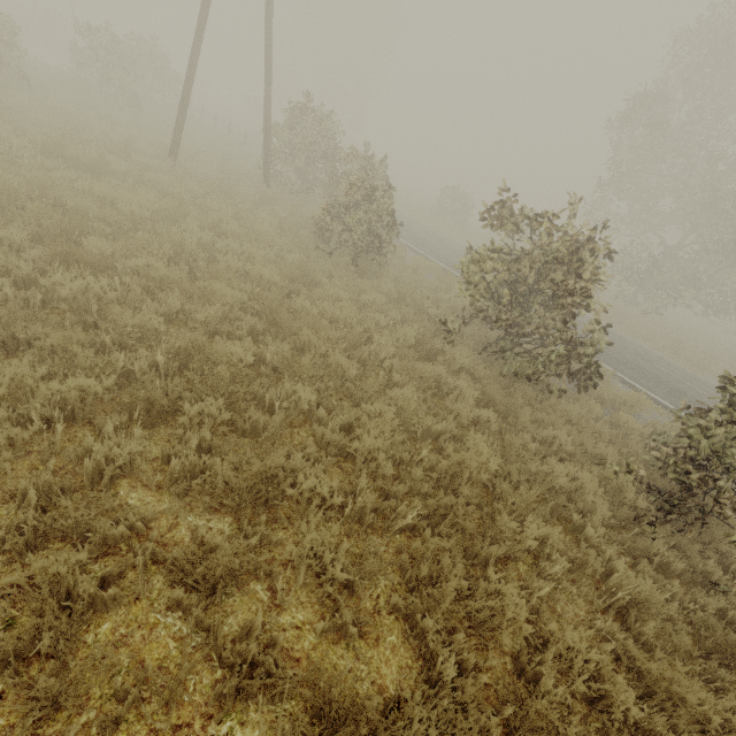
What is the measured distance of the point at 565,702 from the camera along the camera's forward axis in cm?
290

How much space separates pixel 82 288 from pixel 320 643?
194 inches

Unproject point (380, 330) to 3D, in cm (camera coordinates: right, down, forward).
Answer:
(26, -79, 777)

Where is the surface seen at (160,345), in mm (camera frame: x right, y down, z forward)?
(-2657, -287, 4711)

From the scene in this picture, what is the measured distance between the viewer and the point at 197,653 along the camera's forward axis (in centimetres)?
256

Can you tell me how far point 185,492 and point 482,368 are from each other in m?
5.78

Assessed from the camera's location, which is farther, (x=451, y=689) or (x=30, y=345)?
(x=30, y=345)

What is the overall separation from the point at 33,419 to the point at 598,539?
6.30 m

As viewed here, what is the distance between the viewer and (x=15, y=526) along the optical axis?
2611mm

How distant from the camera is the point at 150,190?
9.66 meters

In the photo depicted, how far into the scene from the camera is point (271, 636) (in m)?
2.79

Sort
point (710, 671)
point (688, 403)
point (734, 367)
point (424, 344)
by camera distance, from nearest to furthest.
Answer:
point (710, 671)
point (424, 344)
point (688, 403)
point (734, 367)

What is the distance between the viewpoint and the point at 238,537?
131 inches

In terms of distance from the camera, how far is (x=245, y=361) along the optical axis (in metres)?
4.82

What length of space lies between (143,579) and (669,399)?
1300 cm

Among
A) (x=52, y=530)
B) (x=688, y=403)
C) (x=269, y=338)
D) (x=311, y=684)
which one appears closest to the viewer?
(x=311, y=684)

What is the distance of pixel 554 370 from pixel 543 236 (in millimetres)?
2583

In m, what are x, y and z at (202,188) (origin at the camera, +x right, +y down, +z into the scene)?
(-4.97, -5.42, 11.09)

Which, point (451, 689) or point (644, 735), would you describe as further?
point (644, 735)

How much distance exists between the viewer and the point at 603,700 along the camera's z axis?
3127mm

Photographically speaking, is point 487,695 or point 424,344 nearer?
point 487,695

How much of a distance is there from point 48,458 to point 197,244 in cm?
568

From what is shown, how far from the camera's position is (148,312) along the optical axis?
5.22 m
